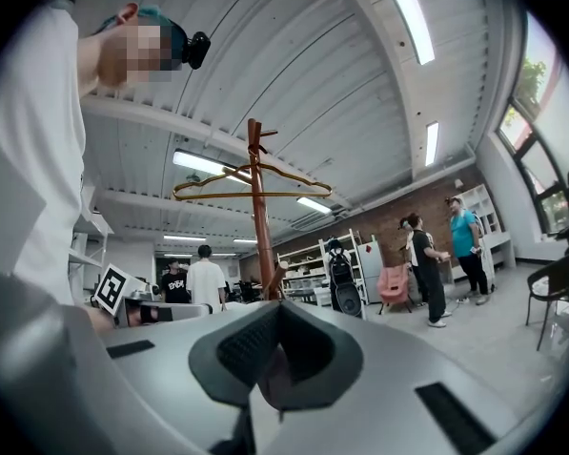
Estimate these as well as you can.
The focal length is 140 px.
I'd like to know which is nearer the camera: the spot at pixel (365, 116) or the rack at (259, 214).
rack at (259, 214)
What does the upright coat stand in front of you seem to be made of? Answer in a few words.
Brown wood
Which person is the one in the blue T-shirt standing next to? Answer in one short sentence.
They are standing next to a person dressed in black and white.
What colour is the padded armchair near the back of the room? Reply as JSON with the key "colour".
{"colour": "pink"}
